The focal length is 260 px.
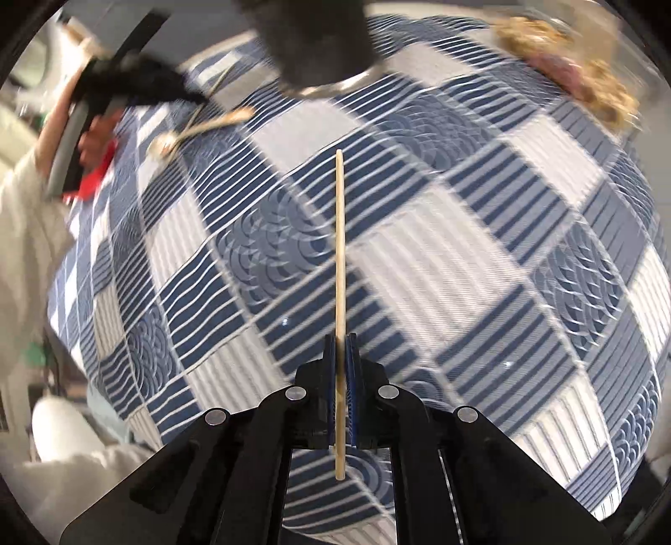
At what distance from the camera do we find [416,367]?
0.405 feet

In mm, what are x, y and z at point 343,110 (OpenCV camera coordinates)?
(8, -137, 178)

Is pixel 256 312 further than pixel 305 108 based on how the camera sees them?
No

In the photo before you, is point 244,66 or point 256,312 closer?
point 256,312

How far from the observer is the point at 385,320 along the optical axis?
0.438 ft

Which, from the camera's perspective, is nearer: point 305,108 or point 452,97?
point 452,97

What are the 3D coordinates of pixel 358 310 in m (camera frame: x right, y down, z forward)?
(0.013, 0.017, 0.138)

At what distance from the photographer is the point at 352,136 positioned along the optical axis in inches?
6.64

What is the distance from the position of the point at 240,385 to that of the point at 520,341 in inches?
6.57

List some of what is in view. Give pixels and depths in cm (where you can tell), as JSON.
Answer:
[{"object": "holder", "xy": [319, 42]}, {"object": "spoon", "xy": [185, 132], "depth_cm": 23.0}]

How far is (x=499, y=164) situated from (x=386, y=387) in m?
0.157

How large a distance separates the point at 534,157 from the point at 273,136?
0.681 feet

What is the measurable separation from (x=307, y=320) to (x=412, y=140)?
5.47 inches

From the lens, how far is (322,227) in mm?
156

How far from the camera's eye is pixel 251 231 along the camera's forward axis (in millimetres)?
170

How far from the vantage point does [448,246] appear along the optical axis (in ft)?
0.437

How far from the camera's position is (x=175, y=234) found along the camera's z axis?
194mm

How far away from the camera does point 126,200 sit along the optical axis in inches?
9.64
